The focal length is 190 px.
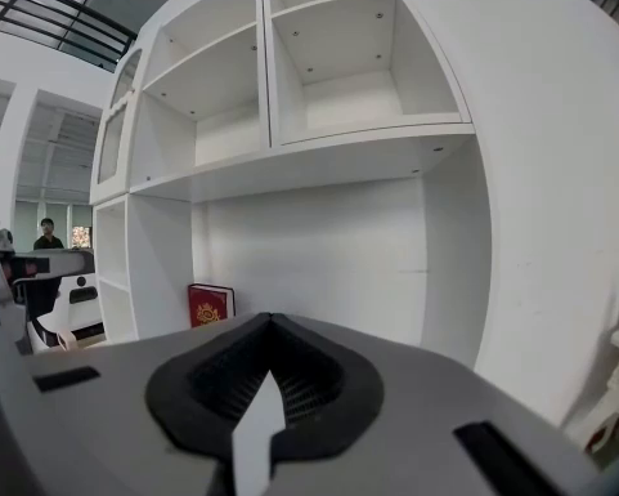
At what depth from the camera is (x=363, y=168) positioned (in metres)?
0.349

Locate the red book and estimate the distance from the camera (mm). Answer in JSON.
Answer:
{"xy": [211, 304], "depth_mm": 522}

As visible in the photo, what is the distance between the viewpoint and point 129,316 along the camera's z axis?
0.528 metres

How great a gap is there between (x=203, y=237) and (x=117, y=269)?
0.348 meters

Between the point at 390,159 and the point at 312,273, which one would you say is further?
the point at 312,273

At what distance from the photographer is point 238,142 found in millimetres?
518

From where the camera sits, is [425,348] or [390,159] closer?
[390,159]

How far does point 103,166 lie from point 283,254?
2.164 feet

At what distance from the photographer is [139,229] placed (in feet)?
1.251

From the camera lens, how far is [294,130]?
32.5 cm

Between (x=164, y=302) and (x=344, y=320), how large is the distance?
0.512 metres

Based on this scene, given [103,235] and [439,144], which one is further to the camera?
[103,235]

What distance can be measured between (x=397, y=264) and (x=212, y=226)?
60.5 centimetres

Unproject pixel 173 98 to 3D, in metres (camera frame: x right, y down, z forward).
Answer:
(-0.400, -0.449, 0.390)

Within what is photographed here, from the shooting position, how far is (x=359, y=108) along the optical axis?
1.437ft

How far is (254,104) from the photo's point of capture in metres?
0.493

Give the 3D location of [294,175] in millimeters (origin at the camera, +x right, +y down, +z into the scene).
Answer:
(-29, -146, 375)

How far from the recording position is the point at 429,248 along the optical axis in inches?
17.47
